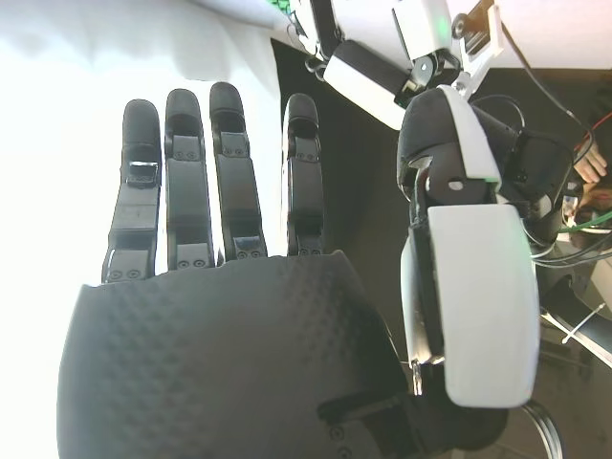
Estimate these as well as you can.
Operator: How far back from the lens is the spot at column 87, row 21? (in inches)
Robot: 13.3 inches
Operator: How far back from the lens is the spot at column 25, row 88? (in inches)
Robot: 12.2 inches
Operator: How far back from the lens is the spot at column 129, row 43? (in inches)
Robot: 14.8 inches
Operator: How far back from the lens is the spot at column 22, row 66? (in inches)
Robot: 11.9 inches
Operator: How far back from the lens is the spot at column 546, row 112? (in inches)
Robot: 30.2 inches
